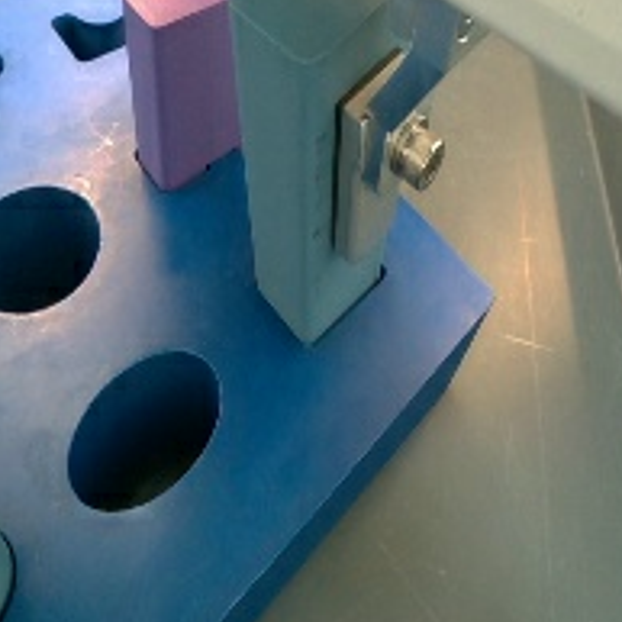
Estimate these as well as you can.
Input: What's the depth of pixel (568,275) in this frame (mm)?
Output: ~270mm
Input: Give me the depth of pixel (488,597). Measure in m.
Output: ~0.187m
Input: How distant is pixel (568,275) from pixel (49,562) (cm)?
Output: ~25.6cm
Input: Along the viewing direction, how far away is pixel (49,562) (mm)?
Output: ~135mm
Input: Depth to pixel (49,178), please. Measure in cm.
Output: ~19.8cm
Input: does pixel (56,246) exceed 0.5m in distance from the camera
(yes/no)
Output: no
